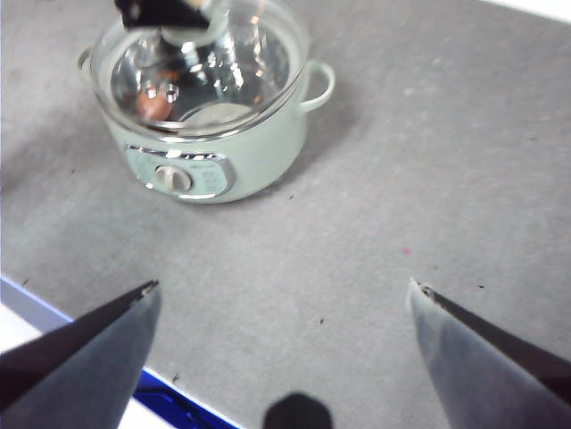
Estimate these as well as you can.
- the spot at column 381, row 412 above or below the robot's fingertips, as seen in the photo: below
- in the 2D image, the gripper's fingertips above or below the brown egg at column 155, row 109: below
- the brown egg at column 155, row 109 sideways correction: 16.9 cm to the left
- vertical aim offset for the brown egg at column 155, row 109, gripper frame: 1.1 cm up
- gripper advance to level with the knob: 31.2 cm
